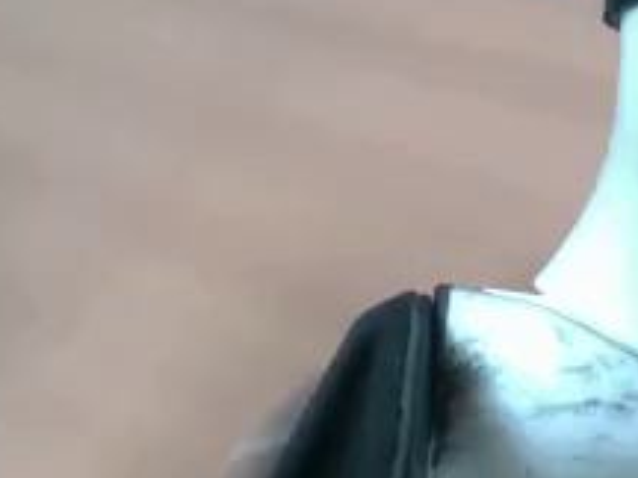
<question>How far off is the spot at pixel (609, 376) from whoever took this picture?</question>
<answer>4.4 inches</answer>
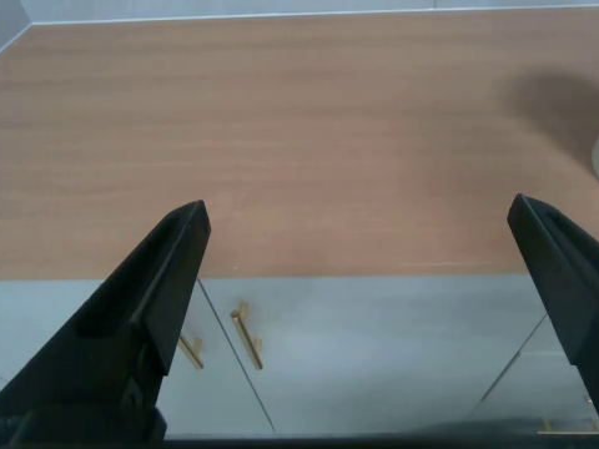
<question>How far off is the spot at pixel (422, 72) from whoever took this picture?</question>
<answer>23.9 inches</answer>
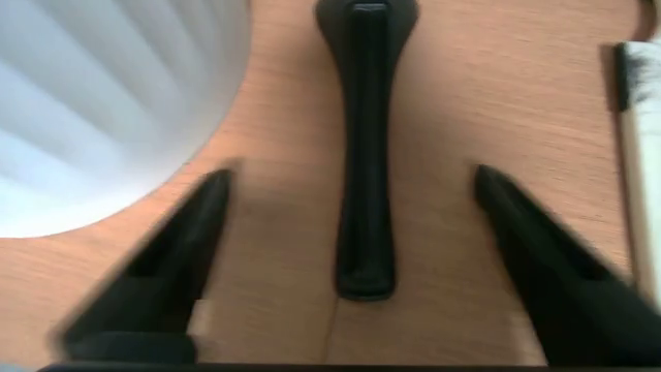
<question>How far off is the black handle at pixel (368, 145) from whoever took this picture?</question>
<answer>5.6 inches</answer>
